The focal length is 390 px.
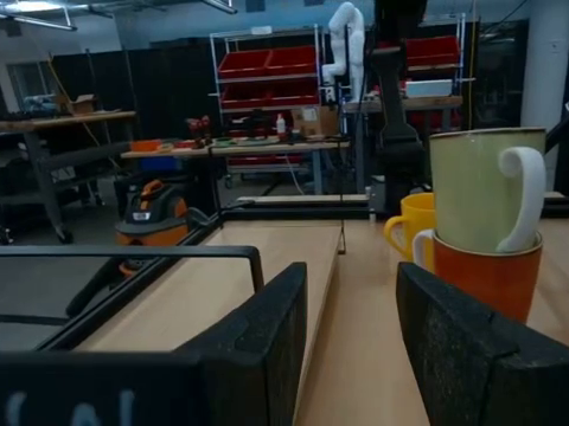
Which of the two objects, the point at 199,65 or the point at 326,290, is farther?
the point at 199,65

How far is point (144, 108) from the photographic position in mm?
4446

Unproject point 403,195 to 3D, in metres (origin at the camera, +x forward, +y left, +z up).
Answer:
(0.718, -0.229, 0.033)

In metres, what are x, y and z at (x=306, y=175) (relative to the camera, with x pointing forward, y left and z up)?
(3.469, -0.206, 0.336)

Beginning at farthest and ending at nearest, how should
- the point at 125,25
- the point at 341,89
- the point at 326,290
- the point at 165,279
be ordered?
the point at 125,25 > the point at 341,89 > the point at 165,279 > the point at 326,290

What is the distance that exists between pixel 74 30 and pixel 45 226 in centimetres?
250.6

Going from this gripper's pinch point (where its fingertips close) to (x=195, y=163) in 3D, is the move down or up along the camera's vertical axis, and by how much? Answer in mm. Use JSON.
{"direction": "up", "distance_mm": 377}

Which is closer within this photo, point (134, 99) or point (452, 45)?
point (452, 45)

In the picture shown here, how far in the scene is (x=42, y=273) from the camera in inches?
119.62

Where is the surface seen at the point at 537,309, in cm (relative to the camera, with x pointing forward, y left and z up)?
(40.5, -28.7, -11.0)

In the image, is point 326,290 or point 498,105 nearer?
point 326,290

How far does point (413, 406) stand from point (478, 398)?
28.2 centimetres

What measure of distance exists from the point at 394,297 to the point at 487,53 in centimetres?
474.8

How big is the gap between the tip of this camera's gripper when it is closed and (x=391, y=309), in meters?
0.359

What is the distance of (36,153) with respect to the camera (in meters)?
3.329

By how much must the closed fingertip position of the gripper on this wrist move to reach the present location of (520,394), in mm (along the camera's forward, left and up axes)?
(-58, -11, -5)

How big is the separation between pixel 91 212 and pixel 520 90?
495.0cm

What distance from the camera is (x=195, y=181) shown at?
9.111ft

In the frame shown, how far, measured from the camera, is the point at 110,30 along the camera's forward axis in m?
4.830

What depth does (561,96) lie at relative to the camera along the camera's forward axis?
12.462 feet

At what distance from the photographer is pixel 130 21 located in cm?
476.3

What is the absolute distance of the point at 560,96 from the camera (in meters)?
3.809

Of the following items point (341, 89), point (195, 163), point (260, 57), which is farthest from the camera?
point (260, 57)

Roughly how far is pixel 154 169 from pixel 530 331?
3022 mm

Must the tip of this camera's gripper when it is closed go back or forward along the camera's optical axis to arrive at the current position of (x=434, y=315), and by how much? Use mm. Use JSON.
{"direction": "back", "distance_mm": 31}

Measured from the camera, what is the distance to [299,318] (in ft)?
0.293

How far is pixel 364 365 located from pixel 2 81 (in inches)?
229.10
